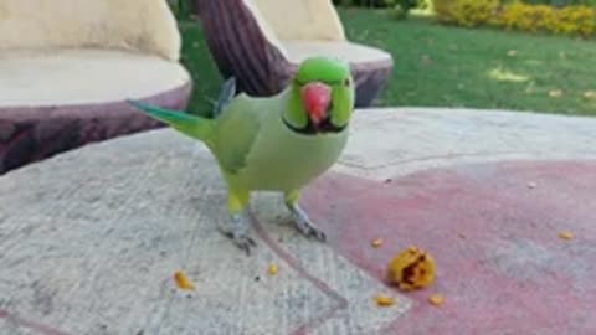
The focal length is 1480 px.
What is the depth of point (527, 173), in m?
1.107
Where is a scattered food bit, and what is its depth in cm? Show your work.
Pixel: (411, 269)
Edge pixels: (388, 274), (433, 264)
Size in pixels = √((433 - 388)² + (274 - 264)²) = 46 px
True size ≈ 2.7 cm
Depth = focal length × true size / size in pixels = 1480 × 2.7 / 46 = 86.9 cm
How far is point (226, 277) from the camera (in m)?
0.864
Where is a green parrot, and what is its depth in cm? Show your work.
Pixel: (275, 139)
Edge pixels: (222, 171), (354, 89)
Size in pixels = √((354 - 222)² + (171 - 89)²) = 155 px
True size ≈ 9.1 cm
Depth = focal length × true size / size in pixels = 1480 × 9.1 / 155 = 86.9 cm
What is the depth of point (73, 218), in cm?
94.5
